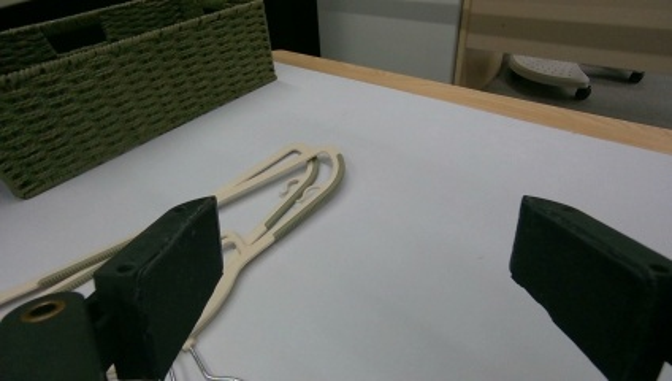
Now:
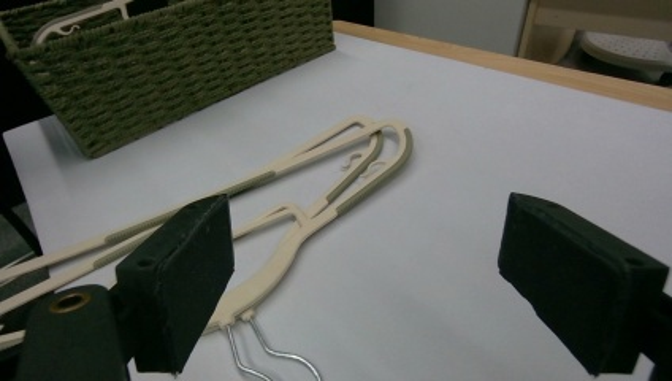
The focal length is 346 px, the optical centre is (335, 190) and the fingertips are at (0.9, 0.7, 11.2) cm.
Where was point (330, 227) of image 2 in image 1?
[268, 252]
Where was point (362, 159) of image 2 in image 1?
[299, 185]
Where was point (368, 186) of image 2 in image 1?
[304, 210]
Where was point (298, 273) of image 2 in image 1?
[238, 299]
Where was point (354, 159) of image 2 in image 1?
[291, 185]
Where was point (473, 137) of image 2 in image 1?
[401, 159]
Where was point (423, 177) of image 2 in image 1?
[357, 198]
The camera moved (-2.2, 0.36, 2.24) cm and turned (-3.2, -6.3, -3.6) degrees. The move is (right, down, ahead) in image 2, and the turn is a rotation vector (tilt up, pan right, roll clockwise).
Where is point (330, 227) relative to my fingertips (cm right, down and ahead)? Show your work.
In image 1: (268, 252)
Lens distortion: small
Without the rotation = (268, 252) rotated by (3.2, 6.3, 3.6) degrees = (304, 228)
Disparity in x = 304 - 330 = -26 px
Pixels from centre = 304 - 335 = -31 px
Depth = (focal length * move right - pixels from centre * move ahead) / disparity = (346 * (-2.2) - (-31) * 2.24) / (-26) = (-761.2 - (-69.44)) / (-26) = -691.76 / (-26) = 26.6 cm
Right of the camera = (x - centre x) * depth / focal length = (330 - 335) * 26.6 / 346 = -0.4 cm
Down from the camera = (y - centre y) * depth / focal length = (227 - 190) * 26.6 / 346 = 2.8 cm
From the fingertips = (right, down, depth) - fingertips = (-0.4, 2.8, 26.6) - (0.9, 0.7, 11.2) = (-1.3, 2.1, 15.4) cm
Between the fingers? no
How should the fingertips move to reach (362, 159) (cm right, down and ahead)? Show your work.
In image 1: (299, 185)
Lens distortion: small
Without the rotation = (299, 185) rotated by (3.2, 6.3, 3.6) degrees = (338, 165)
Disparity in x = 338 - 362 = -24 px
Pixels from centre = 338 - 335 = 3 px
Depth = (focal length * move right - pixels from centre * move ahead) / disparity = (346 * (-2.2) - 3 * 2.24) / (-24) = (-761.2 - 6.72) / (-24) = -767.92 / (-24) = 32.0 cm
Right of the camera = (x - centre x) * depth / focal length = (362 - 335) * 32.0 / 346 = 2.5 cm
Down from the camera = (y - centre y) * depth / focal length = (159 - 190) * 32.0 / 346 = -2.9 cm
From the fingertips = (right, down, depth) - fingertips = (2.5, -2.9, 32.0) - (0.9, 0.7, 11.2) = (1.6, -3.6, 20.8) cm
Between the fingers? no
